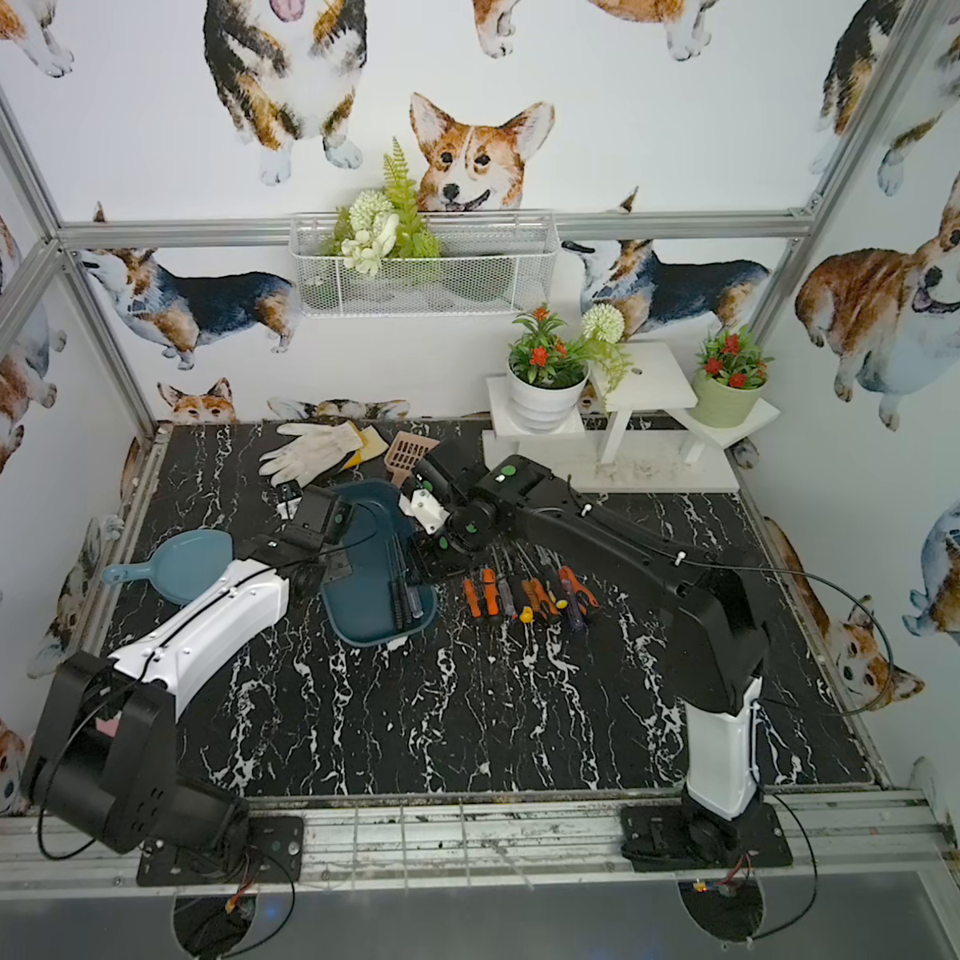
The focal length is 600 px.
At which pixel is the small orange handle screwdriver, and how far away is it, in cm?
(541, 591), 96.7 cm
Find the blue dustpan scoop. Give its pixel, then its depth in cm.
(174, 566), 102.9 cm
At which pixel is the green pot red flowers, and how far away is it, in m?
(728, 382), 0.939 m
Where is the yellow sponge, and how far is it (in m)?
(373, 442), 1.193 m
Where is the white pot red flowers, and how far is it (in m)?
(547, 372), 0.889 m
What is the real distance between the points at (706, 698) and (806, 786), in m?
0.460
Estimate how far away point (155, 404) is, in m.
1.233
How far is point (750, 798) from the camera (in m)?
0.653
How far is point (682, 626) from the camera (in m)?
0.484
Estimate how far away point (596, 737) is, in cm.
84.2
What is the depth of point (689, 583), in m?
0.508
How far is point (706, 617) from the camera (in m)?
0.480
